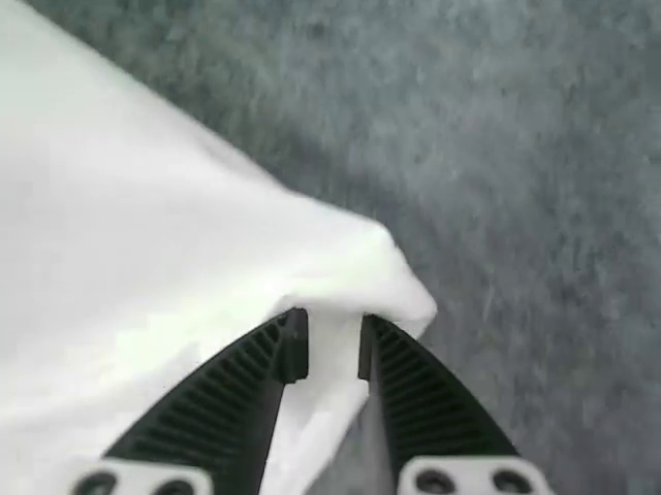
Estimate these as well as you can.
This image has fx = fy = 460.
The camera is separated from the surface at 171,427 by 0.084 metres.
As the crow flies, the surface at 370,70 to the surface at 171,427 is 0.102 metres.
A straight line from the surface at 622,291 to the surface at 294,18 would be 0.134 metres long.
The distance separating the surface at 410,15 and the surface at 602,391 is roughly 0.140 metres.
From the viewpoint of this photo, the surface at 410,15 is 0.128 metres away.
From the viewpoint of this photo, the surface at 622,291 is 0.155 metres away.
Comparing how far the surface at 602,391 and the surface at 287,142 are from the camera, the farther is the surface at 602,391.
